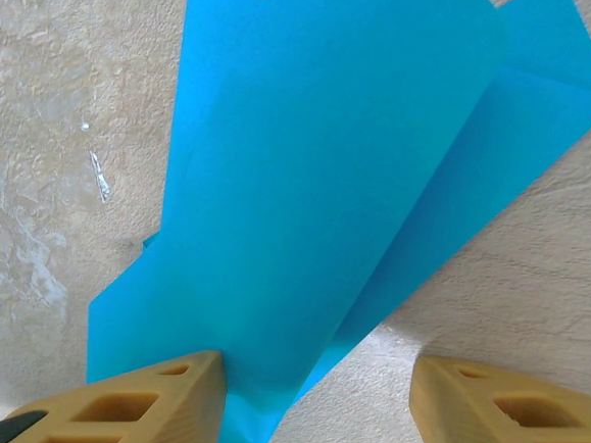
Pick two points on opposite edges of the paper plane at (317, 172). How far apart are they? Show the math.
Actual size ~ 6.7 cm
Endpoints: (182, 34), (424, 280)
Apparent size = sqrt((424 - 182)**2 + (280 - 34)**2) = 345 px
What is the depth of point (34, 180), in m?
0.103
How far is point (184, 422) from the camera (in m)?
0.070
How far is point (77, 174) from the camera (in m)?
0.098
